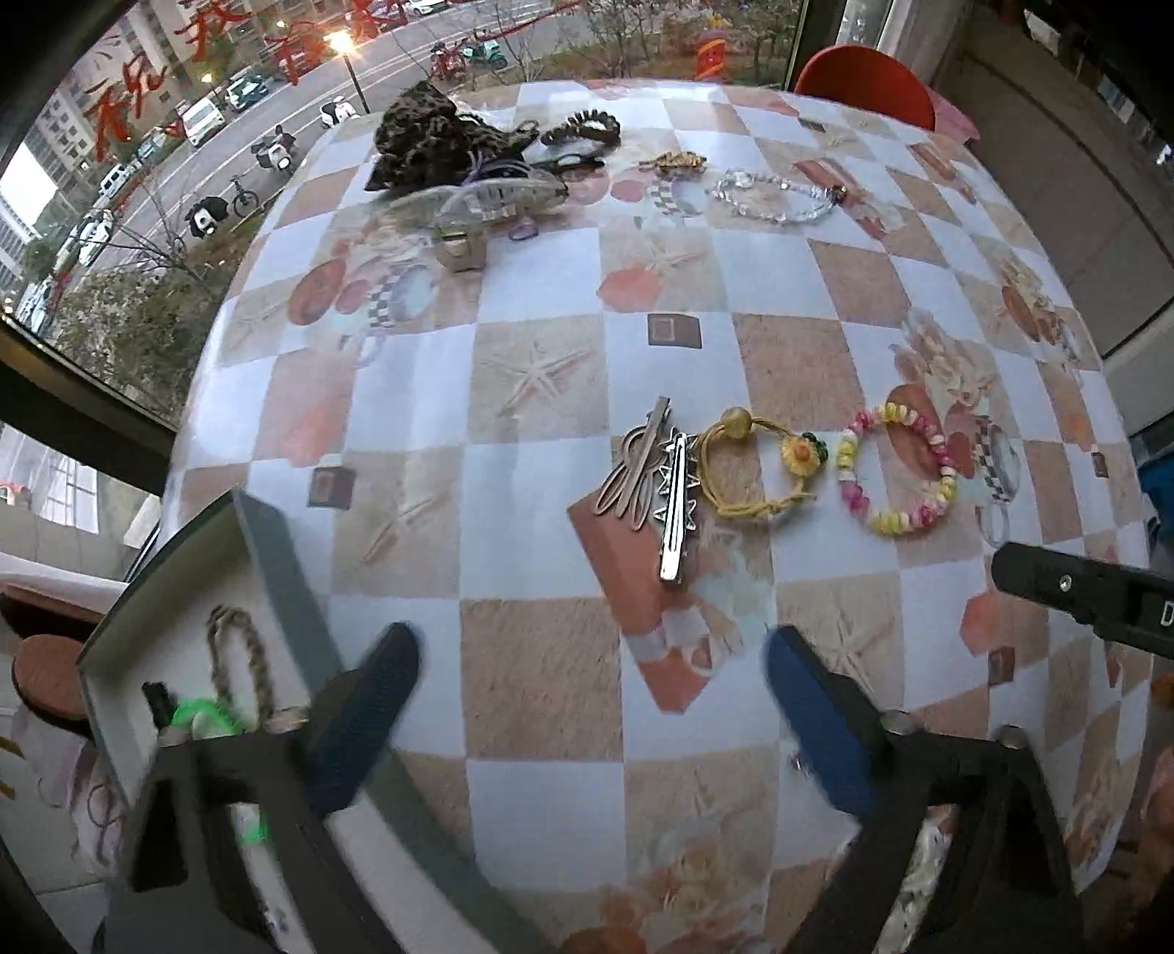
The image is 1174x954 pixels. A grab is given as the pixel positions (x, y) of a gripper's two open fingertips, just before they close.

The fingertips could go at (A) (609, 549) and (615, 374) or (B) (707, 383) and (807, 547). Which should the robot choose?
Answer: B

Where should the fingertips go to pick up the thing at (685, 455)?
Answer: [[726, 384], [733, 558]]

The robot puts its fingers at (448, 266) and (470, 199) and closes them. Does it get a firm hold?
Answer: Yes

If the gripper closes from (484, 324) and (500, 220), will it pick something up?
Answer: No

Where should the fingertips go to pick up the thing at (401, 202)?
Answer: [[415, 240], [522, 227]]

